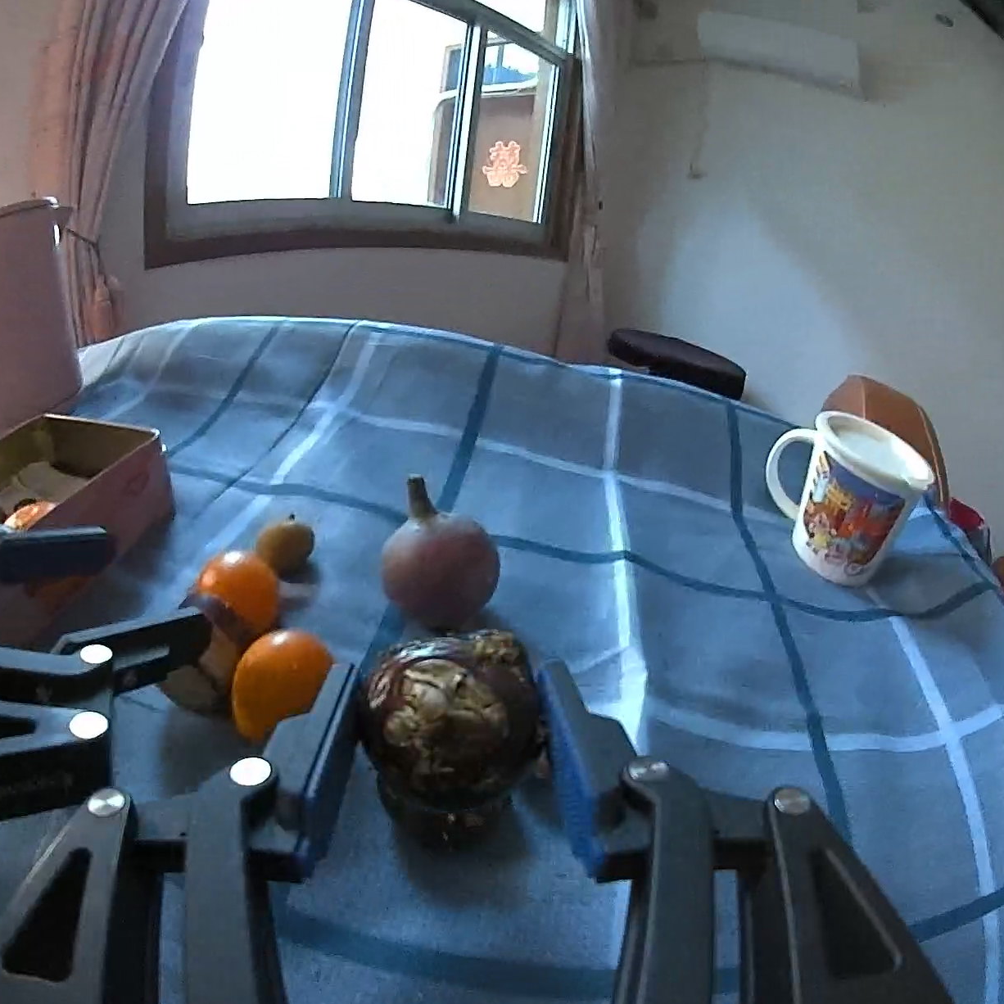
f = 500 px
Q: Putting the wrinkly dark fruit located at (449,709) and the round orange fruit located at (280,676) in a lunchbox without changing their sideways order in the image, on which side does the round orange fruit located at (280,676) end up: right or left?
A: left
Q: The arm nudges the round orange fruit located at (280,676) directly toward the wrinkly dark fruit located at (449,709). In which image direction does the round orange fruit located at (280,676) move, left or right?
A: right
